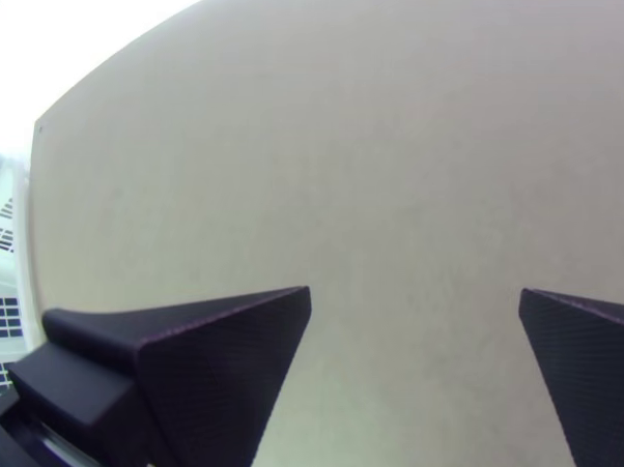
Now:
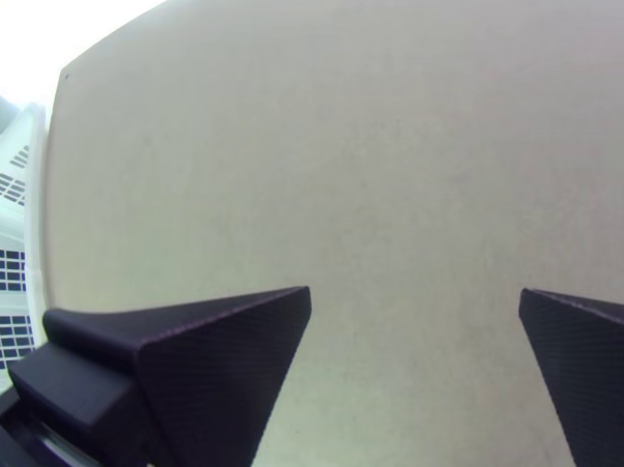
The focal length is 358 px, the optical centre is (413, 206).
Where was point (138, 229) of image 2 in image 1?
[135, 246]
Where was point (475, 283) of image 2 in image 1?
[462, 285]
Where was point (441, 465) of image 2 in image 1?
[437, 463]
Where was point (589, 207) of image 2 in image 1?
[575, 204]
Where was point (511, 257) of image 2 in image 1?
[497, 258]
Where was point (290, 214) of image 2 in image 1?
[279, 226]
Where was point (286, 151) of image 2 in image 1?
[272, 164]
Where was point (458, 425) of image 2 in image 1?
[452, 424]
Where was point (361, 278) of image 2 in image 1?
[350, 285]
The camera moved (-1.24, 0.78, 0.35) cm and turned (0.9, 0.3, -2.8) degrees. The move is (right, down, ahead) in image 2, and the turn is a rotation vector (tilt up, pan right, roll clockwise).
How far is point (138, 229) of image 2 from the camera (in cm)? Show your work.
Match in image 1: (135, 246)
Lens distortion: too large to triangulate
Depth by eye: about 23.4 cm
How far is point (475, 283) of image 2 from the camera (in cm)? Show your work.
Match in image 1: (462, 285)
Lens distortion: small
With the camera's turn undone = (462, 285) rotated by (-0.9, -0.3, 2.8) degrees = (456, 293)
Shift in x = 456 - 475 = -19 px
Pixels from centre = 456 - 413 = 43 px
Depth = (focal length * move right - pixels from centre * move ahead) / shift = (358 * (-1.24) - 43 * 0.35) / (-19) = (-443.92 - 15.05) / (-19) = -458.97 / (-19) = 24.2 cm
